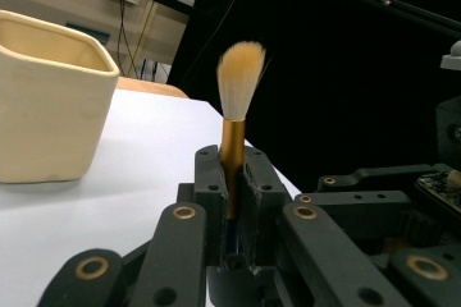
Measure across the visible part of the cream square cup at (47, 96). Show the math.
True size ≈ 12.8 cm
Edges: (42, 180), (52, 23)
Apparent size = √((52 - 42)² + (180 - 23)²) = 157 px
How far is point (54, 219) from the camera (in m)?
0.21
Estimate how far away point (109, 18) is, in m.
1.35
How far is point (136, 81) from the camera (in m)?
0.54
